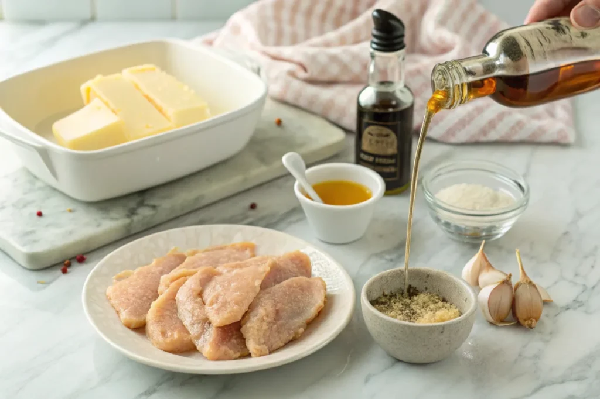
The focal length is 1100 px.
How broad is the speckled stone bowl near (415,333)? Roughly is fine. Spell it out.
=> nine centimetres
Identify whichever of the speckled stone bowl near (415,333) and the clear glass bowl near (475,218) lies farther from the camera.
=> the clear glass bowl
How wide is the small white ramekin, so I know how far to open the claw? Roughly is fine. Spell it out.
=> eight centimetres
